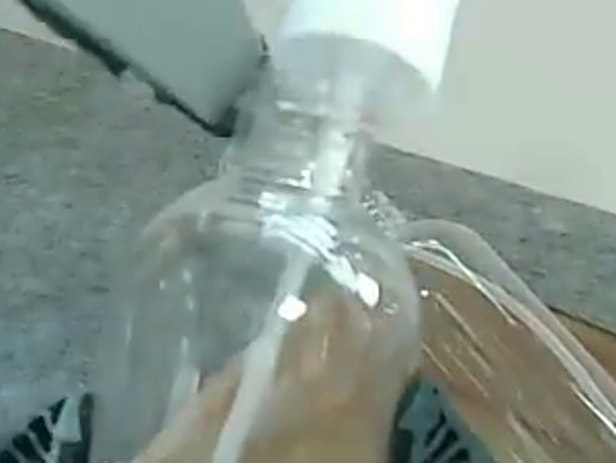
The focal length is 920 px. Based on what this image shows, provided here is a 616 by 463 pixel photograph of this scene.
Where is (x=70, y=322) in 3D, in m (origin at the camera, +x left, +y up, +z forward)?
(0.076, -0.029, 0.291)

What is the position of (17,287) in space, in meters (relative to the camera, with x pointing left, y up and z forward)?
(0.096, -0.019, 0.302)

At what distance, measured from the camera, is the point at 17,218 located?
33.5 cm

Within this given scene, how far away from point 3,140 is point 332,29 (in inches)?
11.34

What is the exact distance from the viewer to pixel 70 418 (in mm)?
114

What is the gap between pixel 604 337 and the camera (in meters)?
0.253

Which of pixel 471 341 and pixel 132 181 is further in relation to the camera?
pixel 132 181

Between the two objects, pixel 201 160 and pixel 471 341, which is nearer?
pixel 471 341

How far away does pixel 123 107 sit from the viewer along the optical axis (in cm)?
41.8

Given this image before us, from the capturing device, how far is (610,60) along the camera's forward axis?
0.371 meters

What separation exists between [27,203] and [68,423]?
9.67 inches

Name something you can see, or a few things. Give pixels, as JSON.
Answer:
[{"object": "clear bottle", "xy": [244, 359]}]

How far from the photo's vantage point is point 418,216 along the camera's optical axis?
369 millimetres

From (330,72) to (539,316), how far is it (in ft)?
0.493

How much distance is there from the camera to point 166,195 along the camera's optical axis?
361mm

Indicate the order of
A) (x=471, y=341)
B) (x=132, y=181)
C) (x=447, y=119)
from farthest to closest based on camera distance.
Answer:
(x=447, y=119), (x=132, y=181), (x=471, y=341)

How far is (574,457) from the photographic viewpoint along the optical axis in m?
0.266

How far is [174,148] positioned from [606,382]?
210 mm
